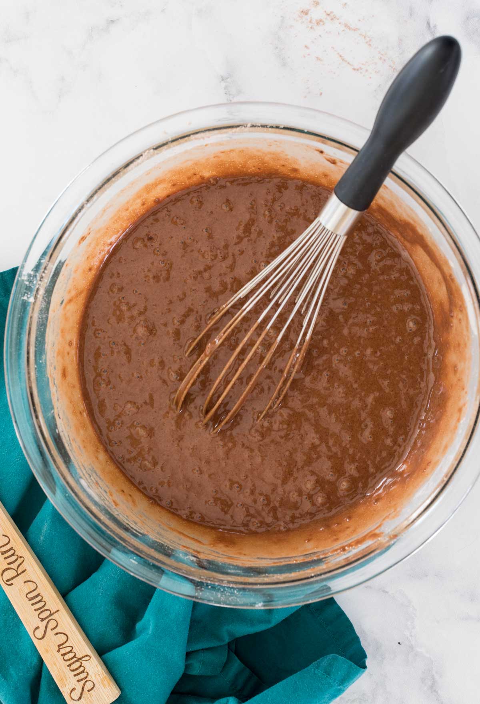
Estimate the depth separation of the surface at (446, 299) relative to the black whisk handle near (402, 119). Answer in inches. Answer in JSON.
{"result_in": 6.2}
How far from the black whisk handle near (402, 119) is the surface at (142, 395) in inches? Answer in JSON.
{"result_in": 10.3}
what is distance between the surface at (272, 598) and the surface at (95, 596)
Answer in inches. Answer in JSON.
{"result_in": 5.3}
Distance of the surface at (95, 596) from the lens in inches? Answer in JSON.
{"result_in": 25.5}
How far does the camera sit from the surface at (142, 395) in inches? Answer in JSON.
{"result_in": 25.0}
camera to the surface at (272, 598) distance pls
Answer in inches. Answer in JSON.
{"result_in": 23.5}
